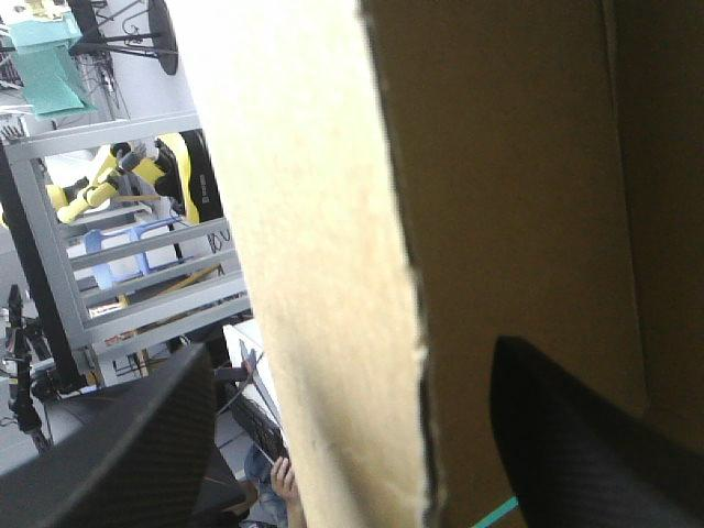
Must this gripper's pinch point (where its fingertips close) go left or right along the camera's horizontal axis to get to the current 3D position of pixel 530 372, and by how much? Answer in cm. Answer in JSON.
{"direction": "right", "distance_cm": 3.1}

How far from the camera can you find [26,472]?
2.78 inches

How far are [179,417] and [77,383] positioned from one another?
6.191 ft

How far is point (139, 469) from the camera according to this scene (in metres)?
0.08

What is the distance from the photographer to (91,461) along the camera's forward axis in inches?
2.87

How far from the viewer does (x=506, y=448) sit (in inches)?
4.31

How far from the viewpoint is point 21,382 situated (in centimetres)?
181.3

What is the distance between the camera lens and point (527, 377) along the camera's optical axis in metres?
0.10

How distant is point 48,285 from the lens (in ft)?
5.41

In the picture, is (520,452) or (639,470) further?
(520,452)

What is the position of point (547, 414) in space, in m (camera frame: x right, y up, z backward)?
(0.033, -0.030, -0.091)

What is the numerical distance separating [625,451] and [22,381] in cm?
211.4

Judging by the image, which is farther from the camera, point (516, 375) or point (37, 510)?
point (516, 375)

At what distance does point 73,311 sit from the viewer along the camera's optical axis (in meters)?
1.69

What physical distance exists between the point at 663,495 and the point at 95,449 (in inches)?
2.86

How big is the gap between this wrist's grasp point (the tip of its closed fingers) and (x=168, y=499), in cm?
4.4

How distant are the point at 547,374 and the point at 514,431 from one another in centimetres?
1.6

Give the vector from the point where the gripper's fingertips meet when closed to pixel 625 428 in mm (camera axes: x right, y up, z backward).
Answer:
(39, 3, 39)

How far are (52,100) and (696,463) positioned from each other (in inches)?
155.59

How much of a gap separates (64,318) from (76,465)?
1.82 m

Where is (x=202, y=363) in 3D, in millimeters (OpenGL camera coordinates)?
(-29, -26, -110)

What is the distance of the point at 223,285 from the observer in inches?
73.09

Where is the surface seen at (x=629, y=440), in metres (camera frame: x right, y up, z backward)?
(0.040, -0.029, -0.078)

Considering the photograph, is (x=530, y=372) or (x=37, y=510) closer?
(x=37, y=510)
